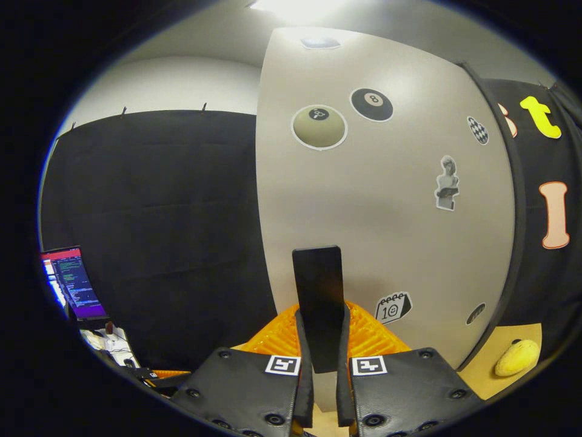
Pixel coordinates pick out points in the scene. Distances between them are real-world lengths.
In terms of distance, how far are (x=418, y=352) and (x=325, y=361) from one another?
3.12 inches

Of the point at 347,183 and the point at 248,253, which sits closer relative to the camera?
the point at 347,183

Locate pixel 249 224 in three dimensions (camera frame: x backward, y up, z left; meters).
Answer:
(-1.186, -0.039, 0.260)

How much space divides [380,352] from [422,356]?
0.024 metres

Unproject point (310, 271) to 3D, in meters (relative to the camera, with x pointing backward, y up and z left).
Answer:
(-0.117, -0.038, -0.012)

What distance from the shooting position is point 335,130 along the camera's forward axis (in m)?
0.154

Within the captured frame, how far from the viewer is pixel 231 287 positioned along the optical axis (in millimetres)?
1101

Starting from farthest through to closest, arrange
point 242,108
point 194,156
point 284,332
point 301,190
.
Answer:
point 242,108, point 194,156, point 301,190, point 284,332

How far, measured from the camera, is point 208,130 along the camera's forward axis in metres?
1.089

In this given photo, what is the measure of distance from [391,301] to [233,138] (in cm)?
133.9

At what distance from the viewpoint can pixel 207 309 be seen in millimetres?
1013

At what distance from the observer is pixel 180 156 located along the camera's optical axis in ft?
3.285

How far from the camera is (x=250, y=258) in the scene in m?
1.167

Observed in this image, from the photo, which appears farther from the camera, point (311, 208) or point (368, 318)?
point (311, 208)

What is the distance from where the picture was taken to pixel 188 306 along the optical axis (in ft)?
3.047

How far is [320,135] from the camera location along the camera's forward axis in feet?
0.504

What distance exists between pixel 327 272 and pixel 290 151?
0.111 metres

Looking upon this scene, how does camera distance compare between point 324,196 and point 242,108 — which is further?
point 242,108

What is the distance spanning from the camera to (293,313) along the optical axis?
12.0cm

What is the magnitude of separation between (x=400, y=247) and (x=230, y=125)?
137.6cm

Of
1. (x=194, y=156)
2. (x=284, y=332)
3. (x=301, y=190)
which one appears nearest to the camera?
(x=284, y=332)

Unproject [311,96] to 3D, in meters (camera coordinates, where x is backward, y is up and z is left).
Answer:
(-0.153, 0.135, -0.014)

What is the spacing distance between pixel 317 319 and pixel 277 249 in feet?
0.217
